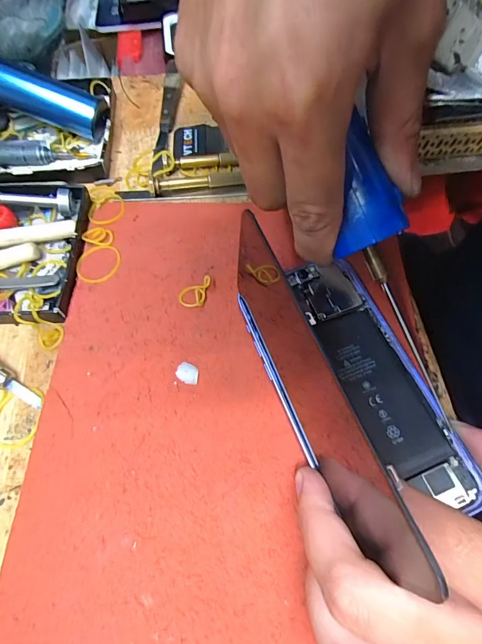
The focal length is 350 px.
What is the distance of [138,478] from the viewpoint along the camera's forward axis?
6.69 inches

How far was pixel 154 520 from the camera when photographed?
16.2 centimetres

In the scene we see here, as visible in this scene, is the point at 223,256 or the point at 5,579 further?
the point at 223,256

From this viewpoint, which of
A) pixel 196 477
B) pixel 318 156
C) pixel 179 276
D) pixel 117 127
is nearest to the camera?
pixel 318 156

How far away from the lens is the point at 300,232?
0.506 ft

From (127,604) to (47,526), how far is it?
0.050 m

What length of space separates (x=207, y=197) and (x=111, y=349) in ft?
0.427

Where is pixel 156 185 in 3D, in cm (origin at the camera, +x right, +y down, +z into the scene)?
(-5.9, -9.6, 24.6)

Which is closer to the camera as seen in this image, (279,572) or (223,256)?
(279,572)

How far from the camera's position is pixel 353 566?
0.395 ft

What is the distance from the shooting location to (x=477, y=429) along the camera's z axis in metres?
0.165

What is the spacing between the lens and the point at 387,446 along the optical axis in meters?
0.169

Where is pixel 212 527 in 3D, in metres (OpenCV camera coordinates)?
(-0.013, 0.094, 0.162)

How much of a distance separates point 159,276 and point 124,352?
52 millimetres

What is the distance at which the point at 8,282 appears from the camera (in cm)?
21.2

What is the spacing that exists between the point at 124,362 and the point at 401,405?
5.87 inches

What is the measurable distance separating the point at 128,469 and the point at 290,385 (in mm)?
93

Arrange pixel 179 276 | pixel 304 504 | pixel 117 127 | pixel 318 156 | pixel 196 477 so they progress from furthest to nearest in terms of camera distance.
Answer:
pixel 117 127 > pixel 179 276 > pixel 196 477 > pixel 304 504 > pixel 318 156

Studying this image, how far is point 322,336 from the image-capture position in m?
0.195

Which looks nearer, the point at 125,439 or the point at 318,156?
the point at 318,156

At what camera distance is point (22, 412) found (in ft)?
0.620

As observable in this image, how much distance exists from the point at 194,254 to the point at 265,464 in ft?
0.436

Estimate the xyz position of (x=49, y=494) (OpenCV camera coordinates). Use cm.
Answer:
(-9.1, 8.2, 16.7)
